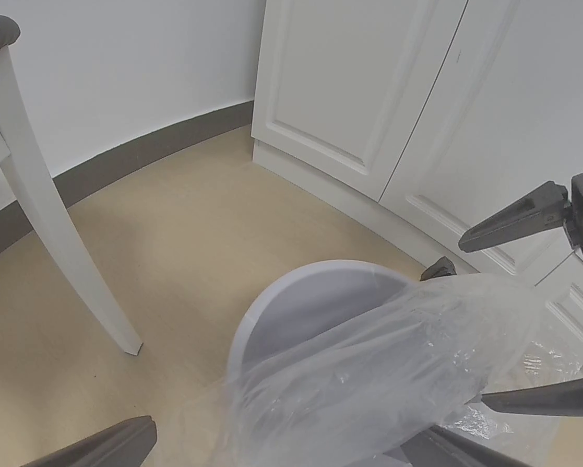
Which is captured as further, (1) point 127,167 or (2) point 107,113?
(1) point 127,167

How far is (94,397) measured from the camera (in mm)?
292

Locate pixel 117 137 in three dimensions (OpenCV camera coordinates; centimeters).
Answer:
(-43.7, -26.6, 61.3)

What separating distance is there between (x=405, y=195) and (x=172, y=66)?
66.9 centimetres

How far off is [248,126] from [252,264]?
2.230ft

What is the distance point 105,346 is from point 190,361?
14.9cm

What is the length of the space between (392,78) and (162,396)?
683 millimetres

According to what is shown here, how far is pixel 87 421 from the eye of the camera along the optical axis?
26.3 cm

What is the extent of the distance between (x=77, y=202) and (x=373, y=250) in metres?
0.764

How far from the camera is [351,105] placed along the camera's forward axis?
563 millimetres

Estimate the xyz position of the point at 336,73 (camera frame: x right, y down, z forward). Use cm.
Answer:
(9.7, -34.0, 54.3)

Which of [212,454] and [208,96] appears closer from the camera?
[212,454]

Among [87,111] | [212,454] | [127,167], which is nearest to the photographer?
[212,454]

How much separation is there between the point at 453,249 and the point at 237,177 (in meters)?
0.583

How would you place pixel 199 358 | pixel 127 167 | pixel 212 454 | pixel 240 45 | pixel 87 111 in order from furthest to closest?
pixel 240 45 > pixel 127 167 > pixel 87 111 > pixel 199 358 > pixel 212 454

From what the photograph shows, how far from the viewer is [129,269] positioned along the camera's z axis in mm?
475

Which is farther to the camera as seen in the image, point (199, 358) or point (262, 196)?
point (262, 196)

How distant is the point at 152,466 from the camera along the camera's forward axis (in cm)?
24.6

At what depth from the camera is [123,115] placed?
59.9 centimetres

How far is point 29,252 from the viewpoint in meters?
0.449

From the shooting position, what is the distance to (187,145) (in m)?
0.830

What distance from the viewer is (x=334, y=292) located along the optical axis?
270mm

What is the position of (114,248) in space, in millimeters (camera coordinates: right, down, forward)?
(-374, 19, 503)
